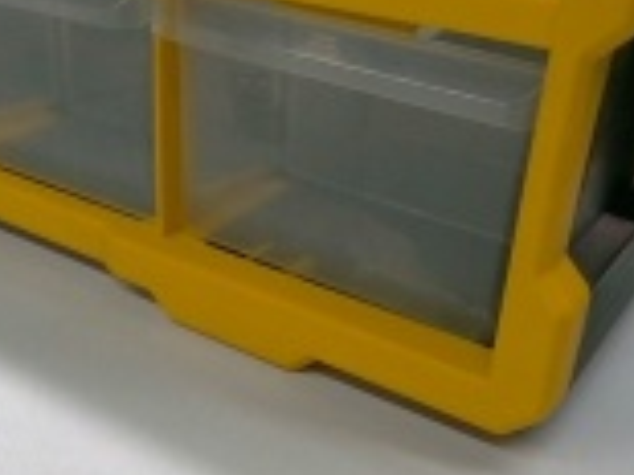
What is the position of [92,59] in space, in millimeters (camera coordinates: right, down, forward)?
(-75, -59, 296)

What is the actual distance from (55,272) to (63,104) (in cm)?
6.0

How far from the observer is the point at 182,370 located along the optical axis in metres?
0.269

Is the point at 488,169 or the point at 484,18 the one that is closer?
the point at 484,18

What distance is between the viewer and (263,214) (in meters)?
0.278

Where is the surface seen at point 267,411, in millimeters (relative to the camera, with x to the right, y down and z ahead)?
(-14, 50, 252)

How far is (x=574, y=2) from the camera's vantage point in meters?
0.191

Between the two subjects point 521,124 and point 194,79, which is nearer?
point 521,124

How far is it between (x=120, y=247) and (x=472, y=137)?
12.7 centimetres

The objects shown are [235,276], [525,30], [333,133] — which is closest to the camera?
[525,30]

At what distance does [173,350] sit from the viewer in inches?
10.96

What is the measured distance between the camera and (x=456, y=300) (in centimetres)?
24.8

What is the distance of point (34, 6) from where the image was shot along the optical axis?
28.2cm

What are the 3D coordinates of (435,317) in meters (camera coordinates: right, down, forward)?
(0.033, 0.023, 0.253)

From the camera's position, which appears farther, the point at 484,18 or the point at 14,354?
the point at 14,354

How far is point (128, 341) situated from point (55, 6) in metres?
0.107

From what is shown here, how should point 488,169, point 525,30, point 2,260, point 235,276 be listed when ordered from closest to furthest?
1. point 525,30
2. point 488,169
3. point 235,276
4. point 2,260

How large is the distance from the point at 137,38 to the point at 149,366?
4.00 inches

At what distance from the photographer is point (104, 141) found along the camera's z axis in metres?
0.307

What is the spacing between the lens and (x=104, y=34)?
0.288 m

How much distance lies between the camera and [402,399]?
10.30 inches

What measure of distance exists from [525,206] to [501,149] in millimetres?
18

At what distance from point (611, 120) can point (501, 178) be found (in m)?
0.031
